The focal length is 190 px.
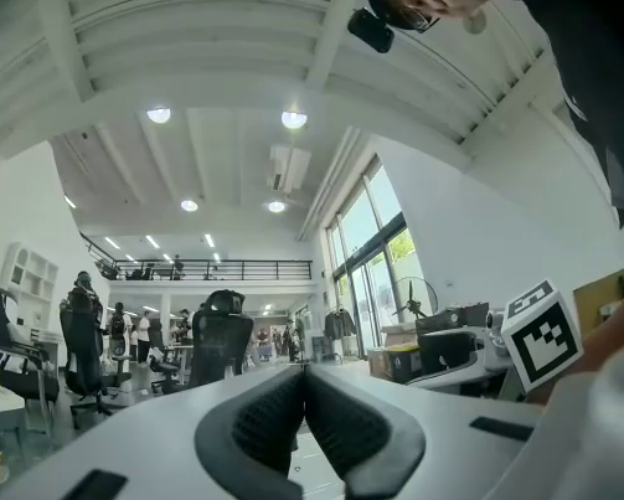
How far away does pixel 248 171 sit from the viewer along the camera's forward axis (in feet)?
19.278

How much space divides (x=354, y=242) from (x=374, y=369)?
3.639 m

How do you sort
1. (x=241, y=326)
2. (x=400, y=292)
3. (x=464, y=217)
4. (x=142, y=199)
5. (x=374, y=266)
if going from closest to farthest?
(x=241, y=326)
(x=464, y=217)
(x=400, y=292)
(x=374, y=266)
(x=142, y=199)

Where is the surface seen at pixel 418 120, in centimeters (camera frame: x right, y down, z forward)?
(122.7, -151.5, 184.1)

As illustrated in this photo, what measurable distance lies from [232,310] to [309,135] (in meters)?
5.149

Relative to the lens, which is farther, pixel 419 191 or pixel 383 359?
pixel 419 191

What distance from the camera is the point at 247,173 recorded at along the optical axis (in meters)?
5.914

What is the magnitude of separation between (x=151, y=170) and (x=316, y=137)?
5529 millimetres

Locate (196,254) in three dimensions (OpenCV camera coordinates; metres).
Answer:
(-4.620, 0.111, 6.792)

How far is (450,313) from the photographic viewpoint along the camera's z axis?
1.464 meters

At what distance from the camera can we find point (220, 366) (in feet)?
3.368

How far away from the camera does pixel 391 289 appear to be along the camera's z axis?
13.079ft

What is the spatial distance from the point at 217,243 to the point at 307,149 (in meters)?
4.920

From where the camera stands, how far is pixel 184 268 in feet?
20.763

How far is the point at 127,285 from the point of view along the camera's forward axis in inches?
194.20

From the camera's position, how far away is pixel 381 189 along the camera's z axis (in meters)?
4.462

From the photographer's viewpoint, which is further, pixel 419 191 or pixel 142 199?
pixel 142 199

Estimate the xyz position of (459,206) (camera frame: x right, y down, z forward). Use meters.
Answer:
(2.016, -0.642, 2.230)

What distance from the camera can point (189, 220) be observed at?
663.1 centimetres

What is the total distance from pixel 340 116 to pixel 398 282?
3.288 m

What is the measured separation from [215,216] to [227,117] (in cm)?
395.4

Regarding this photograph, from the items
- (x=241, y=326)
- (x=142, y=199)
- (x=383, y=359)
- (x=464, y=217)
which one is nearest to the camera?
(x=241, y=326)

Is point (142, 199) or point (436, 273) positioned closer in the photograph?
point (436, 273)
